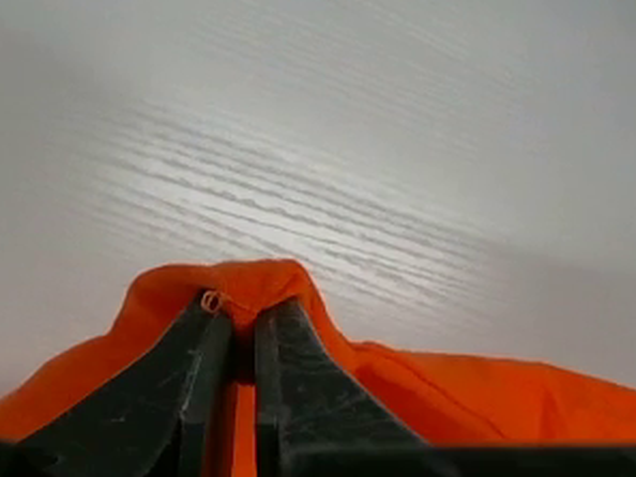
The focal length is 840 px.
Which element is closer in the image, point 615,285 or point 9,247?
point 9,247

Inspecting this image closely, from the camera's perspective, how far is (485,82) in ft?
1.406

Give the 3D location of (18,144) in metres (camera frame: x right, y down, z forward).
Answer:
(-0.122, -0.038, 0.333)

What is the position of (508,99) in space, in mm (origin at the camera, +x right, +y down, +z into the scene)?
(98, -72, 433)

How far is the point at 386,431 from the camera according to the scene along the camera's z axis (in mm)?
84

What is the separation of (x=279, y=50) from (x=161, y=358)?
296 mm

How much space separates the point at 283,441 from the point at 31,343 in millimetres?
274

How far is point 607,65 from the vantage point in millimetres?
463

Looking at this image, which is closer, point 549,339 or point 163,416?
point 163,416

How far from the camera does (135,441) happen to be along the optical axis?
0.262 feet

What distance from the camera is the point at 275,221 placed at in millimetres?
376

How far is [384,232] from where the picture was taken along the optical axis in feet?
1.304

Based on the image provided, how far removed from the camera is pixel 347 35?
39.8 cm

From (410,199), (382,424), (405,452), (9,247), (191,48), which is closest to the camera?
(405,452)

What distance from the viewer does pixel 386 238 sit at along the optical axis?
0.398 m

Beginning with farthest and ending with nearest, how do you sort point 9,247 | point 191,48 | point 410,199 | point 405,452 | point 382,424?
point 410,199
point 191,48
point 9,247
point 382,424
point 405,452

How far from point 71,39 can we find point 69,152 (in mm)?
48

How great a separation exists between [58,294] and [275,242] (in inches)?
3.80

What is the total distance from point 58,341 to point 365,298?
13.9 cm

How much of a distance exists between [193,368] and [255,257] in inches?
10.61

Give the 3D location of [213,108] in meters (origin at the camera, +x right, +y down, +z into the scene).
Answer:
(-0.047, -0.058, 0.368)

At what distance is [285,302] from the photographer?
0.133 metres

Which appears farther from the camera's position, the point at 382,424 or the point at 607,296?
the point at 607,296
